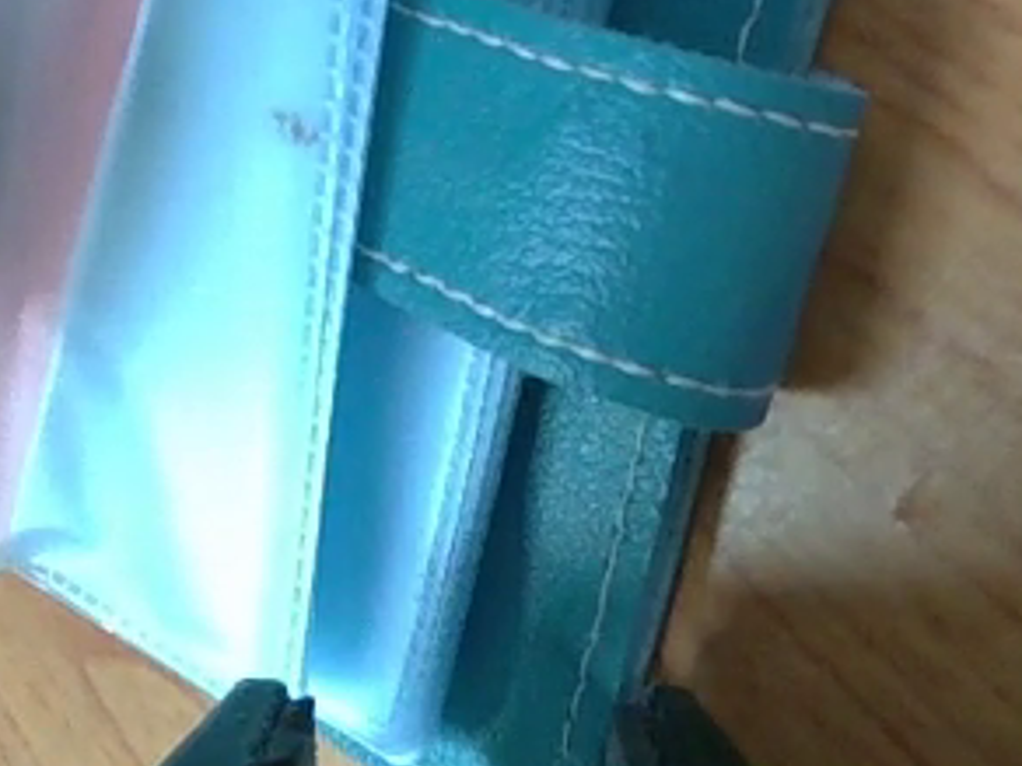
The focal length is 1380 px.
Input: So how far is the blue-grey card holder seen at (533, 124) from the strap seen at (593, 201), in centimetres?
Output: 0.6 cm.
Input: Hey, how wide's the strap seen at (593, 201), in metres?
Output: 0.029 m.
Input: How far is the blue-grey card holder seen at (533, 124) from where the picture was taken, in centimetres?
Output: 8.2 cm.
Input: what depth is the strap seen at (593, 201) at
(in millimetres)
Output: 80 mm.
